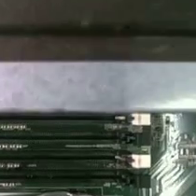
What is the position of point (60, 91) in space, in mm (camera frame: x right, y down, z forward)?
(-14, -2, 133)

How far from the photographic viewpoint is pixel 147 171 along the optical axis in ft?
0.617

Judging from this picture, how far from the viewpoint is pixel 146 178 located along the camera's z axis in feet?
0.611

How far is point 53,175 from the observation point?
0.634 ft

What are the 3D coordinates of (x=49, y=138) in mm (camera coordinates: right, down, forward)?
(-25, 21, 193)

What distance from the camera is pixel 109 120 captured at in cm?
19.4

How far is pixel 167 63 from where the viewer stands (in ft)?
0.466

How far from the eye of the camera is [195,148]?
208 mm

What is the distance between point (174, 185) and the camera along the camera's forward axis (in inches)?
8.11

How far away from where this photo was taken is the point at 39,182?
0.192m

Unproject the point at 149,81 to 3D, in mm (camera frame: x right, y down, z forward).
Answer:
(18, -6, 140)

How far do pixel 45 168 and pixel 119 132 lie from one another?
0.140 feet

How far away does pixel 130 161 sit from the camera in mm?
190
